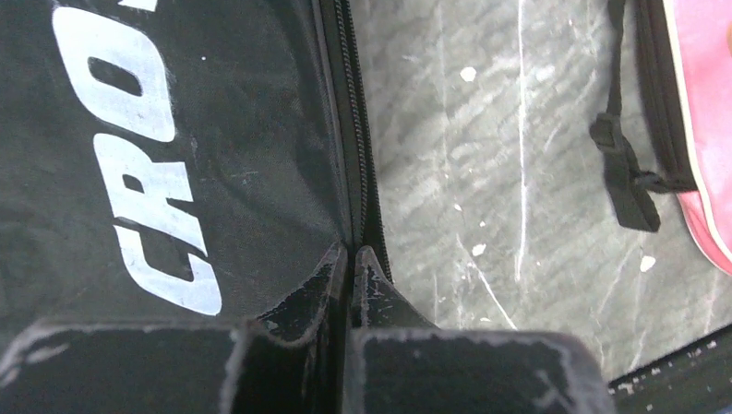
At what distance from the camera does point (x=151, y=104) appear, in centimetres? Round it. Approximately 18cm.
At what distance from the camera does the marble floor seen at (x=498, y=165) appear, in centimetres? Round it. Approximately 21cm.
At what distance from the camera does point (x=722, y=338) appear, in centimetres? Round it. Approximately 26cm.
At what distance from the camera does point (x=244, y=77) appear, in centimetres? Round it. Approximately 18cm.
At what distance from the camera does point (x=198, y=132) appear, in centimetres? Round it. Approximately 19cm.
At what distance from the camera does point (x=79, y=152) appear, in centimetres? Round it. Approximately 19cm.
